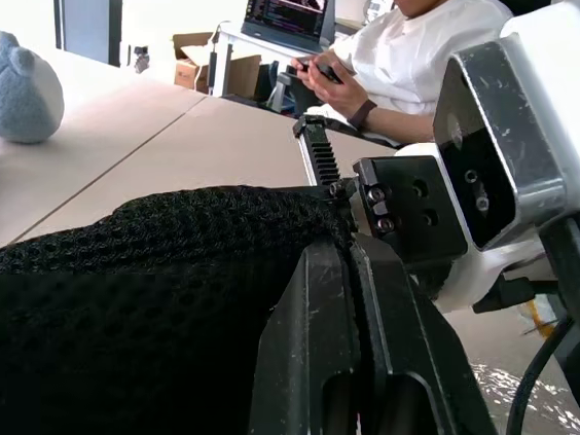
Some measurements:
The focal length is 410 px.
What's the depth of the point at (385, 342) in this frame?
About 6.0 centimetres
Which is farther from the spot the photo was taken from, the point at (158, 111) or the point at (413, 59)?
The point at (413, 59)
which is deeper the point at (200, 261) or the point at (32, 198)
The point at (32, 198)
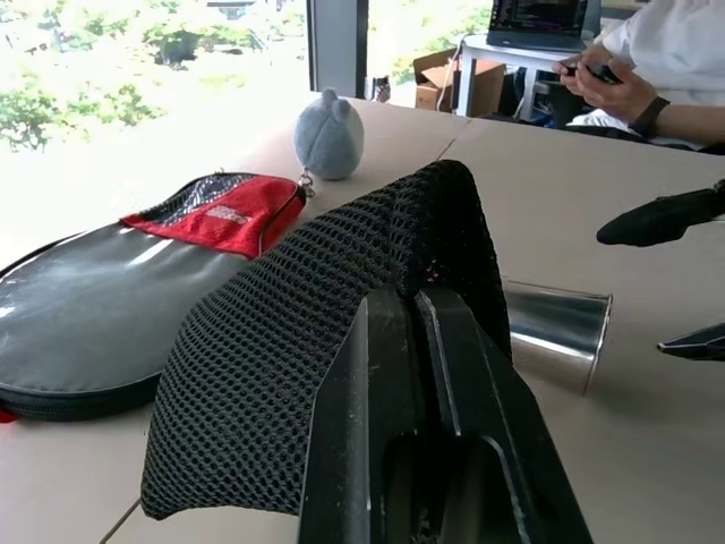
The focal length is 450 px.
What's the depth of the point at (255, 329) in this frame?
About 13.6 centimetres
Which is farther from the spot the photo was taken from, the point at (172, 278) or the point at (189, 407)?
The point at (172, 278)
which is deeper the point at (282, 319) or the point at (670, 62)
The point at (670, 62)
